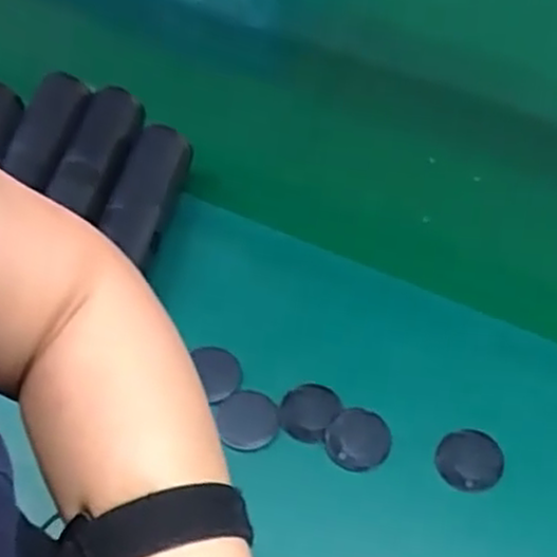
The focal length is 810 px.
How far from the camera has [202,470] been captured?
0.307m

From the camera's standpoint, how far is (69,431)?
0.305 m

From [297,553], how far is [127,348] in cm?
32.9

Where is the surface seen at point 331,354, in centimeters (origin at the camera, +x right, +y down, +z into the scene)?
(4.4, 6.4, 66.9)

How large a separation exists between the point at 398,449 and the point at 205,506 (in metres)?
0.353

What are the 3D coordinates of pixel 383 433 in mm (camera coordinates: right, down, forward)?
(83, 124, 632)

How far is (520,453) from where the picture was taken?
2.038 feet

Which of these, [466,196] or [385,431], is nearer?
[385,431]

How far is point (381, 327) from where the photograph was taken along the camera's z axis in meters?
0.685

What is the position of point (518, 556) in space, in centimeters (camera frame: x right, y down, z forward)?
(17.7, 20.5, 58.1)

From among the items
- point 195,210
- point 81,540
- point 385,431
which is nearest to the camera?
point 81,540

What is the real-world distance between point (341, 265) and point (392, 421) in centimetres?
15.7

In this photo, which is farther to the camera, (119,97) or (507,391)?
(119,97)

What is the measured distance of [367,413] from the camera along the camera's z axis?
639mm

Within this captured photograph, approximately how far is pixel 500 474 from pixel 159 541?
1.310 feet

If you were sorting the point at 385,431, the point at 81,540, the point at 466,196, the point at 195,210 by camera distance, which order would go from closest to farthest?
the point at 81,540 < the point at 385,431 < the point at 195,210 < the point at 466,196

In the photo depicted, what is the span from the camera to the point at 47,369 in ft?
1.012

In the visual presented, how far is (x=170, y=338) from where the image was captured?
0.334 m

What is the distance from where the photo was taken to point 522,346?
26.53 inches

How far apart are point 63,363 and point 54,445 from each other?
3.2cm

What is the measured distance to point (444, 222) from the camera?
1102mm

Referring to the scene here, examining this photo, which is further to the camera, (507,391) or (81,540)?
(507,391)

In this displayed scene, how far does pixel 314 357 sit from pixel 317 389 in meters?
0.030
